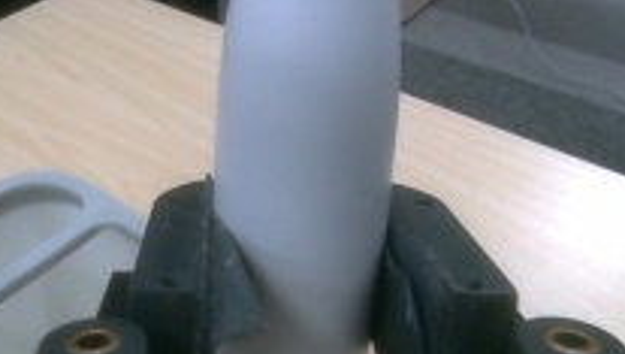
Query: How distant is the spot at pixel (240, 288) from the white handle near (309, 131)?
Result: ~2.2 cm
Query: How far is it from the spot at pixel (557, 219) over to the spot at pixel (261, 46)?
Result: Around 30.9 cm.
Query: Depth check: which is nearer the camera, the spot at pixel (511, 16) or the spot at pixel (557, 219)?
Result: The spot at pixel (557, 219) is in front.
